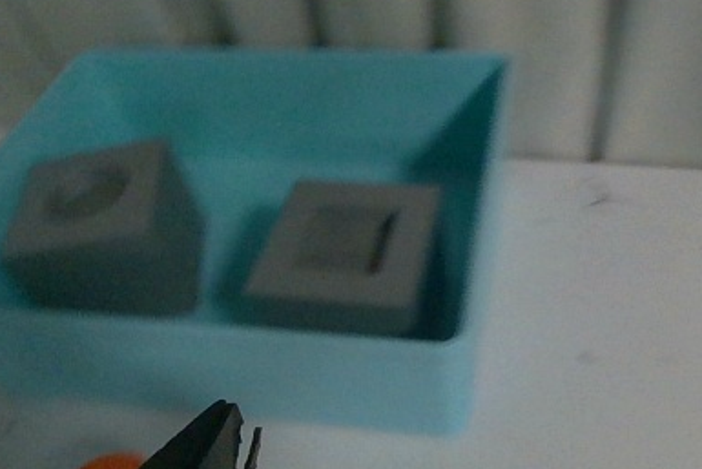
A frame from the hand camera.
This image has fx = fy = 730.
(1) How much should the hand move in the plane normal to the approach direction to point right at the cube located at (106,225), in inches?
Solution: left 7.9 inches, down 5.0 inches
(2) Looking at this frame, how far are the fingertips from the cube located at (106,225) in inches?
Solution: 14.6 inches
